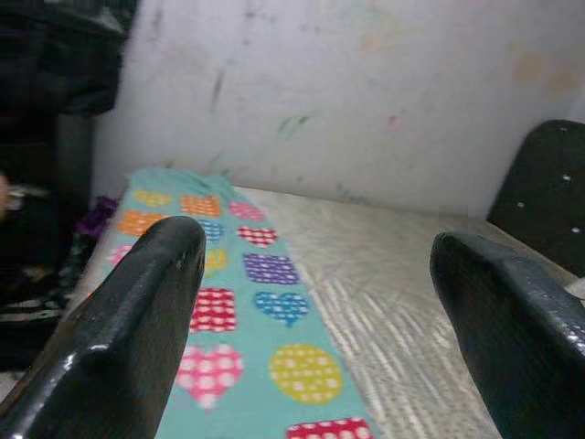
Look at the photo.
Find the depth of the spot at pixel 323,334. Use cm. A rough figure will do.
Answer: The camera is 76 cm from the spot at pixel 323,334.
In terms of distance from the camera, does the spot at pixel 329,274 exceed the spot at pixel 335,420? Write 1 for yes and 0 for no.
Answer: 1
Work out whether the spot at pixel 314,352 or the spot at pixel 356,291 is the more distant one.
Answer: The spot at pixel 356,291.
I want to know how far the spot at pixel 356,291 is from the spot at pixel 123,275. Use cm. A rough figure will do.
Answer: Just about 93 cm.
The spot at pixel 437,374 and the spot at pixel 123,275: which is further from the camera?
Answer: Looks like the spot at pixel 437,374.
The spot at pixel 437,374 and the spot at pixel 314,352: distance, in cm? A rough figure will do.
Answer: About 24 cm apart.
If you stretched a string from the spot at pixel 335,420 straight to the spot at pixel 323,334, how long would it be, in cm? A rough figure will do.
Answer: I'd say 20 cm.
